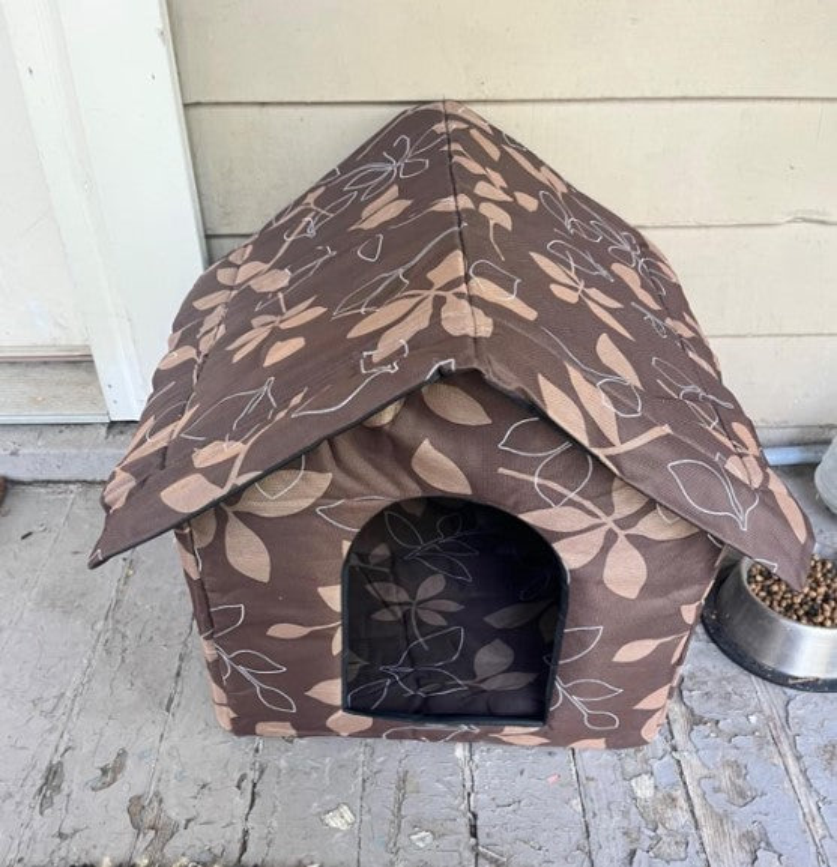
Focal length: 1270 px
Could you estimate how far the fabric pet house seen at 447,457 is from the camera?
Around 88.4cm.

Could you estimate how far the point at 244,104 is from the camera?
Around 115.4cm.

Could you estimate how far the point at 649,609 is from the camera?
Around 95.7cm.

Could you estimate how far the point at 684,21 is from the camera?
Around 111.6cm.

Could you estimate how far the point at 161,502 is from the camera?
Around 88.6cm.

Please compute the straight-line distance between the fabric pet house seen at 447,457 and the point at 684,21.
Around 49.2cm.

